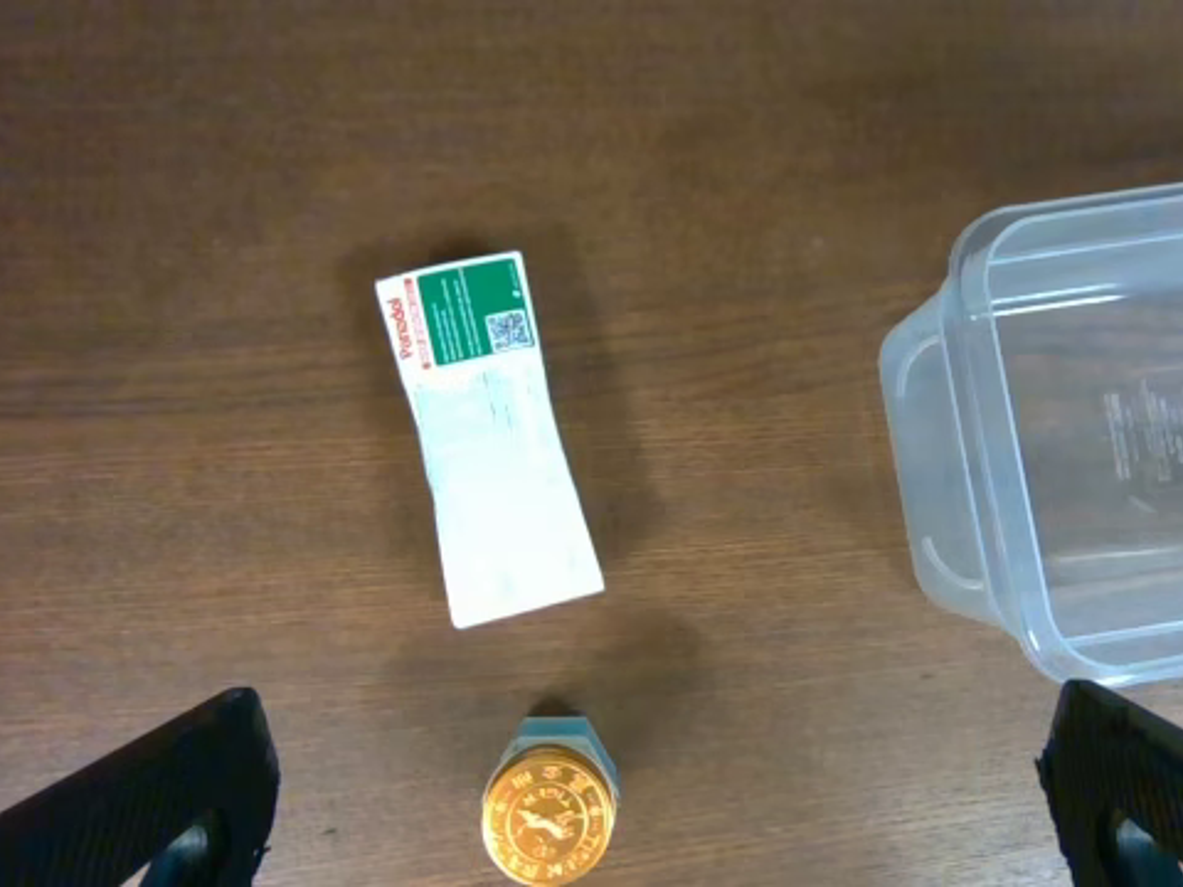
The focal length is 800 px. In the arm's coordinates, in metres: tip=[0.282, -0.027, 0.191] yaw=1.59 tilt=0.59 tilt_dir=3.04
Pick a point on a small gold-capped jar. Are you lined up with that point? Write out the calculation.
Small gold-capped jar: pixel (548, 824)
Where the gripper would land: (622, 605)
Error right in the picture ≈ -0.022 m
Error up in the picture ≈ -0.060 m
Picture right, in the arm's axes = (cos(yaw), sin(yaw)) = (cos(1.59), sin(1.59)) = (-0.019, 1.000)
Picture up, in the arm's axes = (-sin(yaw), cos(yaw)) = (-1.000, -0.019)
Move = error right · picture right + error up · picture up = -0.022 · (-0.019, 1.000) + (-0.060) · (-1.000, -0.019) = (0.060, -0.021) m
Goal = tip + move = (0.282, -0.027) + (0.060, -0.021) = (0.342, -0.048) m
Length of the move = √(0.060² + (-0.021)²) = 0.064 m
Lined up (within 0.02 m)? 0.064 ≥ 0.02, so no
